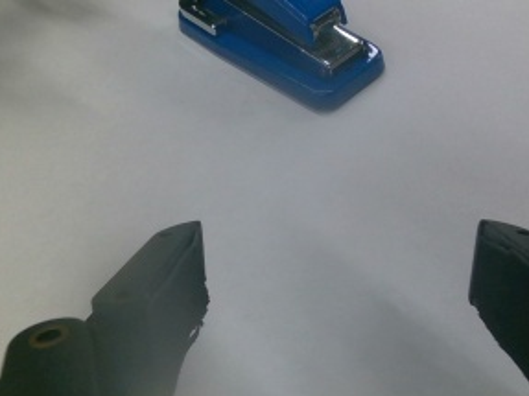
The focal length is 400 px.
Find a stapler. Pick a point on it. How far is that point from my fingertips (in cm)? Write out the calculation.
Where the fingertips would meet: pixel (333, 244), depth ≈ 11.2 cm
Stapler: pixel (286, 45), depth ≈ 20.1 cm
Ahead = object depth - fingertip depth = 20.1 - 11.2 = 8.9 cm
Right of the fingertips ≈ -1.6 cm
Down from the fingertips ≈ -9.5 cm
Straight-line distance = sqrt(ahead^2 + right^2 + down^2) = sqrt(8.9^2 + (-1.6)^2 + (-9.5)^2) = 13.1 cm
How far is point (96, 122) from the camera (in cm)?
21.3
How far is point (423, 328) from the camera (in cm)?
13.8
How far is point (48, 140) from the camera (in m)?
0.209
